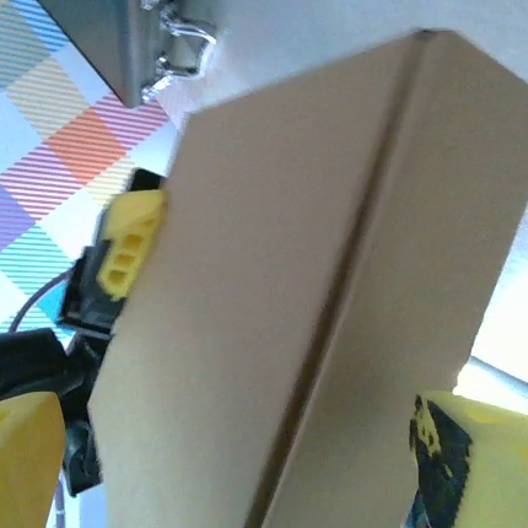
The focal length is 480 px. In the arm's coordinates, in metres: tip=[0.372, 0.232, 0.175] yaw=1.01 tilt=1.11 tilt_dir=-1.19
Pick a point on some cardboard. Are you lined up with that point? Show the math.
Cardboard: pixel (346, 201)
Spot straight below the gripper: (415, 250)
Gap right in the image ≈ -0.017 m
Gap up in the image ≈ 0.001 m
Image right, in the arm's axes = (cos(yaw), sin(yaw)) = (cos(1.01), sin(1.01)) = (0.532, 0.847)
Image up, in the arm's axes = (-sin(yaw), cos(yaw)) = (-0.847, 0.532)
Move = gap right × image right + gap up × image up = -0.017 × (0.532, 0.847) + 0.001 × (-0.847, 0.532) = (-0.010, -0.014) m
Target = tip + move = (0.372, 0.232) + (-0.010, -0.014) = (0.362, 0.218) m
Distance to move = √((-0.010)² + (-0.014)²) = 0.017 m
Lined up (within 0.02 m)? 0.017 < 0.02, so yes
